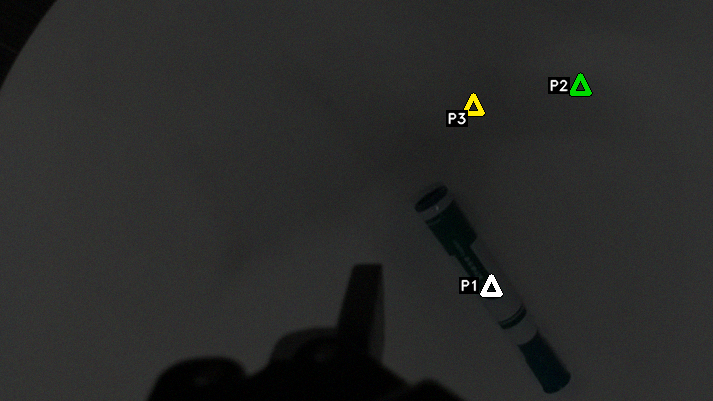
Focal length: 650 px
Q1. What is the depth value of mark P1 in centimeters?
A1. Approximately 34.9 centimetres

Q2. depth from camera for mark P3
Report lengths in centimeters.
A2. Approximately 33.0 centimetres

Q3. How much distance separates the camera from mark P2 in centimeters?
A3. Approximately 31.7 centimetres

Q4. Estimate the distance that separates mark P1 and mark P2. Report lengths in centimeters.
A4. Approximately 11.6 centimetres

